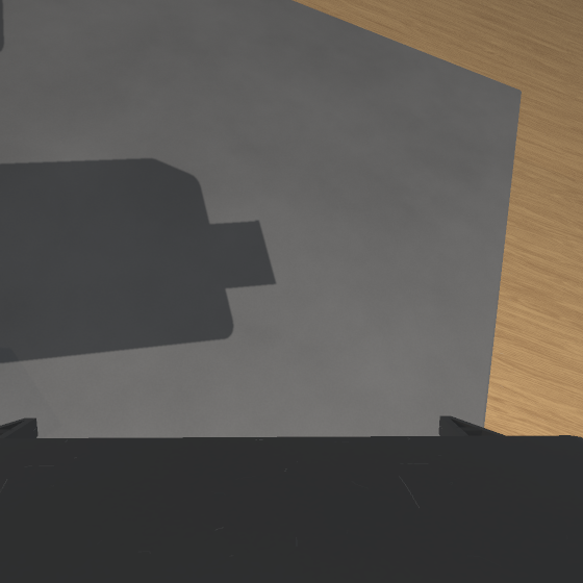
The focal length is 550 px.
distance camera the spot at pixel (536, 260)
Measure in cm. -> ~130.3 cm
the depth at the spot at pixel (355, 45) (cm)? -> ~38.5 cm
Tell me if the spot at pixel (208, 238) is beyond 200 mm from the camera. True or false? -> True
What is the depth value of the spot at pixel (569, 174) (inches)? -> ~58.5 in
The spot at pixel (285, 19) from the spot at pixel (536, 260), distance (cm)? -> ~109.6 cm
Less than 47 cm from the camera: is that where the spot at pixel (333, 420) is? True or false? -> True
